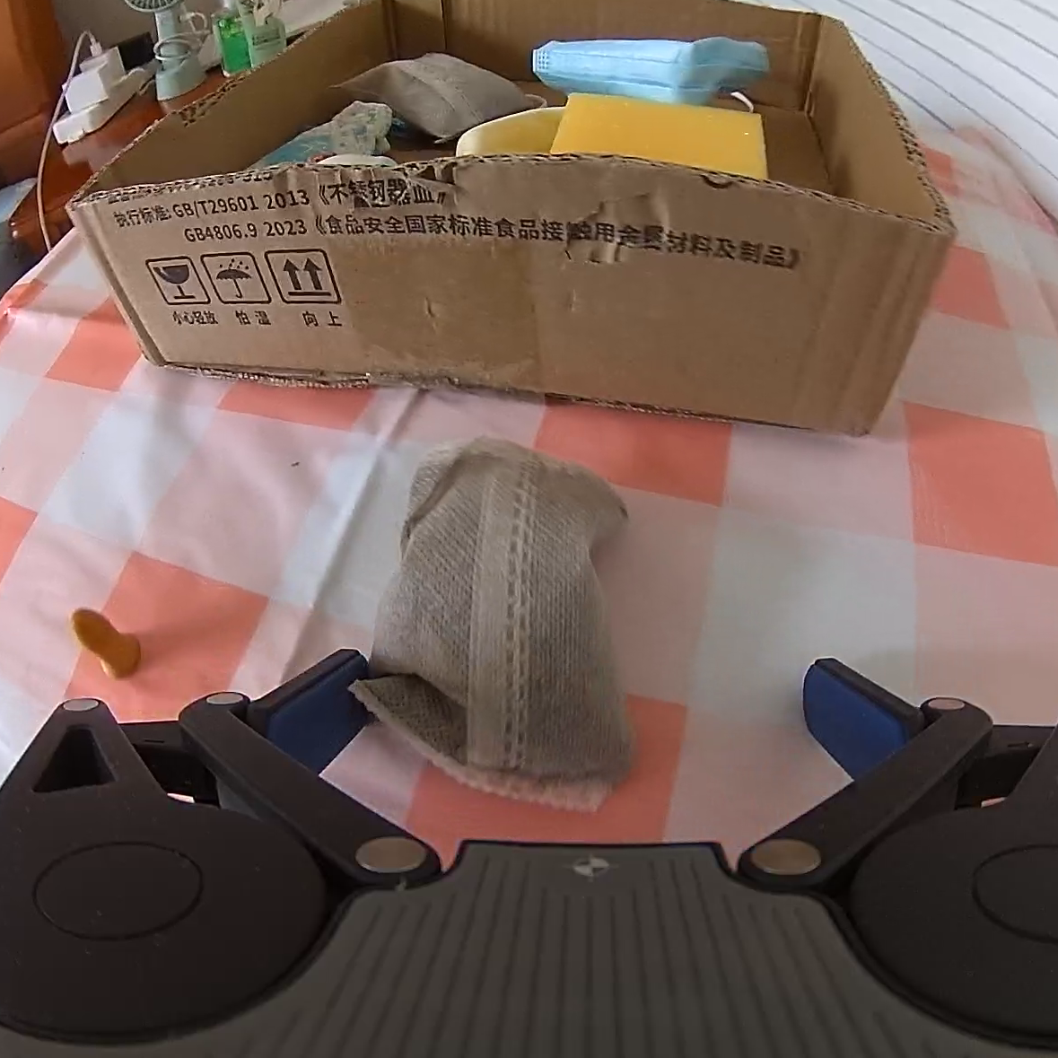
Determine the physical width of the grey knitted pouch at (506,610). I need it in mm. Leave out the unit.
51

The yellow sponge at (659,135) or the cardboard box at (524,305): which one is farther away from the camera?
yellow sponge

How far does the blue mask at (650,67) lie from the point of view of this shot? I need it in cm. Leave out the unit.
21.4

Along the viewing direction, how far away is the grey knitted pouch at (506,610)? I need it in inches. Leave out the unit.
5.3

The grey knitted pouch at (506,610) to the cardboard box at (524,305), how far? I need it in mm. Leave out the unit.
79

